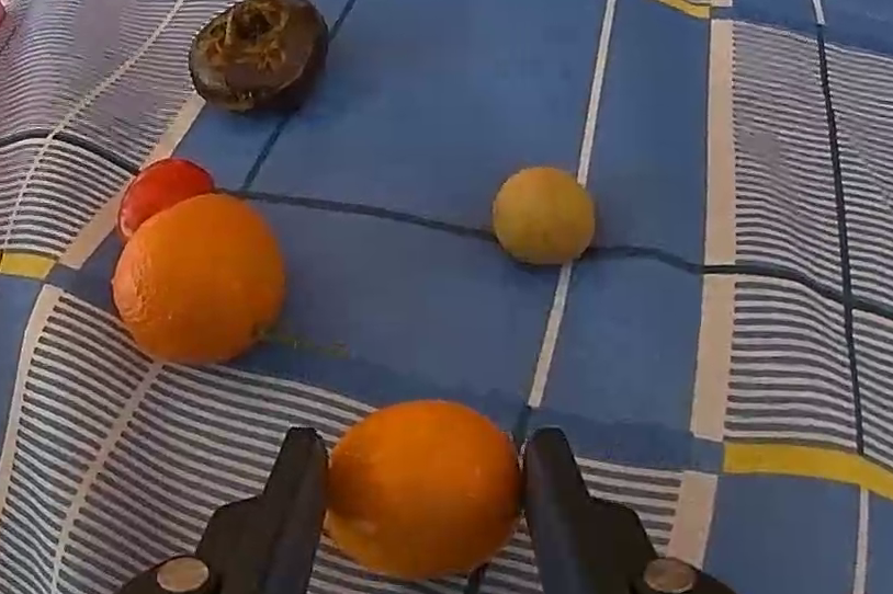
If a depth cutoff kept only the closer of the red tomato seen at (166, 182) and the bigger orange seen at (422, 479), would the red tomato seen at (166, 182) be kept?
no
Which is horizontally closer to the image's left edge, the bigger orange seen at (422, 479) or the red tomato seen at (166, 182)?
the red tomato
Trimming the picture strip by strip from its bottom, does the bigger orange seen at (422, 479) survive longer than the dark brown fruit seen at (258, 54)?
no
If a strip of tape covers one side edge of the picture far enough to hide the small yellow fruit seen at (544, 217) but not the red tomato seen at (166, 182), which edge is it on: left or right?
right
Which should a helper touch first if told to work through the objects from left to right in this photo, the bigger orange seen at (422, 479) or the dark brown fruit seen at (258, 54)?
the dark brown fruit
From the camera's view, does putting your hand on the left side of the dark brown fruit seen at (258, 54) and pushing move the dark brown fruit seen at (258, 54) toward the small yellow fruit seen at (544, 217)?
yes
